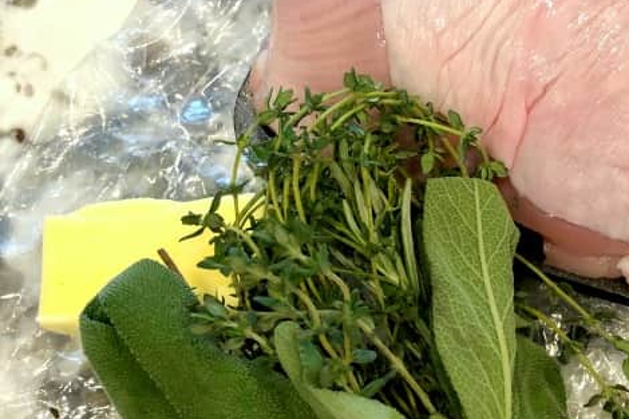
Input: Measure the stick of butter at x=118, y=248 to the surface at x=628, y=236, straight line.
Output: approximately 15.2 centimeters
Input: Measure the surface at x=66, y=147 to the surface at x=398, y=311, straight line.
Output: approximately 18.7 centimeters
Input: distance camera the stick of butter
Output: approximately 46.3 centimeters
Input: which one is more distant the surface at x=66, y=147 or the surface at x=398, y=311
Output: the surface at x=66, y=147
Input: Find the distance between the surface at x=569, y=72 and the camera.
Output: approximately 42.0 centimeters
Input: How far back from the lens is the surface at x=628, y=236?
Output: approximately 43.0 centimeters
